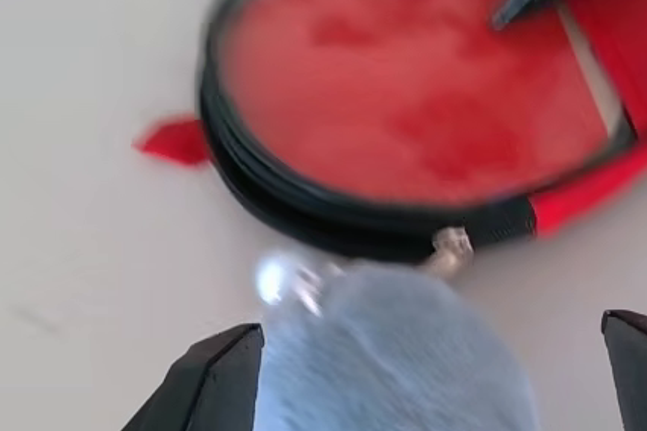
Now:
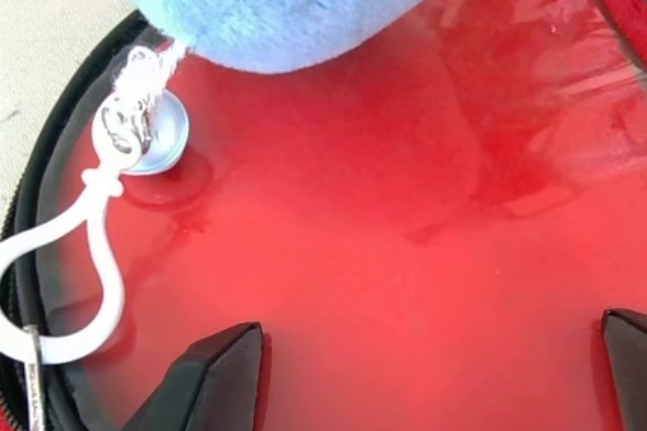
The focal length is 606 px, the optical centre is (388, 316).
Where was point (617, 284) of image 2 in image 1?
[512, 106]
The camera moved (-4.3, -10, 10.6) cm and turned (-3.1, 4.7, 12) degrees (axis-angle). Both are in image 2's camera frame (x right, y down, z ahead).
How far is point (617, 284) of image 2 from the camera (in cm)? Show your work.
Match in image 1: (512, 106)
Lens distortion: small
Without the rotation = (512, 106) rotated by (3.1, -4.7, -12) degrees = (413, 55)
Disparity in y = 55 - 284 = -229 px
Pixels from centre = 55 - 316 = -261 px
Depth = (focal length * move down - pixels from centre * move ahead) / disparity = (606 * (-10) - (-261) * 10.6) / (-229) = (-6060 - (-2766.6)) / (-229) = -3293.4 / (-229) = 14.4 cm
